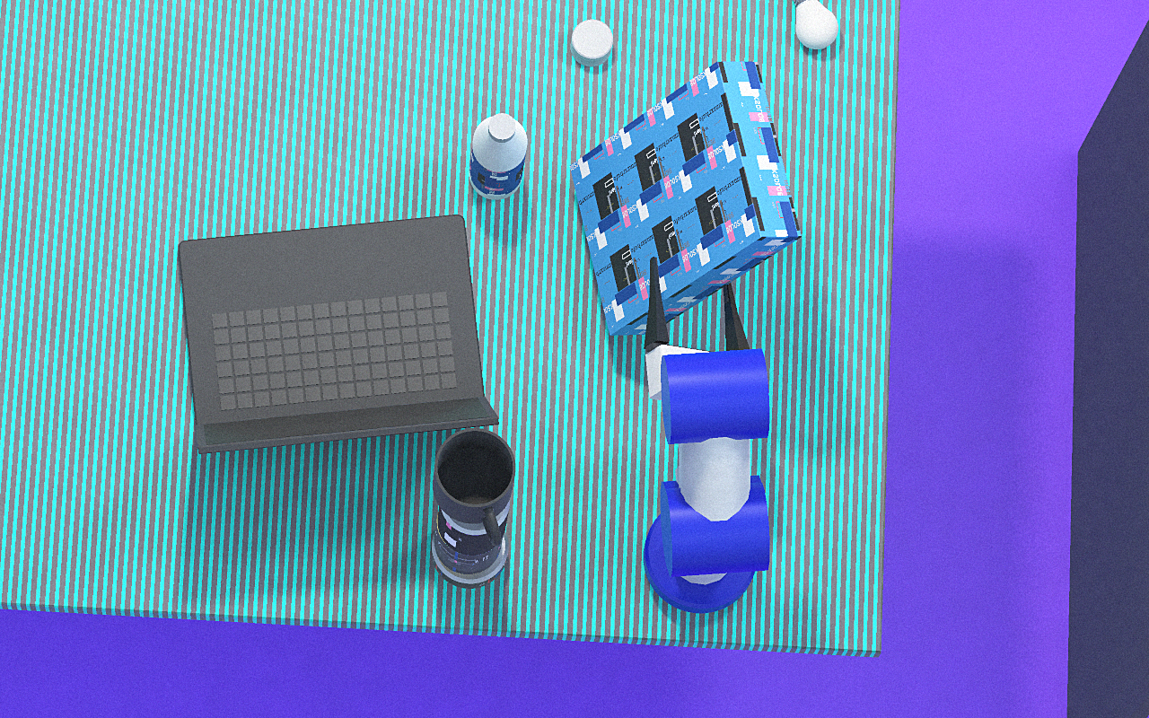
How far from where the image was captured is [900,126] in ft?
20.487

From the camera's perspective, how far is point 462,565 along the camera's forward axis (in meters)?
5.240

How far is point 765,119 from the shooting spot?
5171 mm

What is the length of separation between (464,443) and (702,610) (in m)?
0.398

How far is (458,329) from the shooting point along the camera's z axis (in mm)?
5380

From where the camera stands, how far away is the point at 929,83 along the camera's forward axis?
626.1cm

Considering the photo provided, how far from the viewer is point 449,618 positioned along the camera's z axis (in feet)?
17.416

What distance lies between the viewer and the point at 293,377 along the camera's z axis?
5.354 meters

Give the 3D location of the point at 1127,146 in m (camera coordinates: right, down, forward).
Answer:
(0.671, -0.258, 5.838)

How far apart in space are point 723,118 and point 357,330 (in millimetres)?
509

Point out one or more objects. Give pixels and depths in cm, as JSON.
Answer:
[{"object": "box", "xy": [686, 197], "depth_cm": 521.7}, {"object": "mug", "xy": [475, 478], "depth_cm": 508.4}]

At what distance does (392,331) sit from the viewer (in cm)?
537.4

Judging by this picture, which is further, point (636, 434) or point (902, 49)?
point (902, 49)

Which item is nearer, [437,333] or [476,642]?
[437,333]

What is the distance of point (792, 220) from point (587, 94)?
0.422m

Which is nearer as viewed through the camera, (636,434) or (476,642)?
(636,434)

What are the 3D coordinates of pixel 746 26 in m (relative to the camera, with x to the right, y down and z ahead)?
(0.197, -0.380, 5.501)

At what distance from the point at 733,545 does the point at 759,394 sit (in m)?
0.177
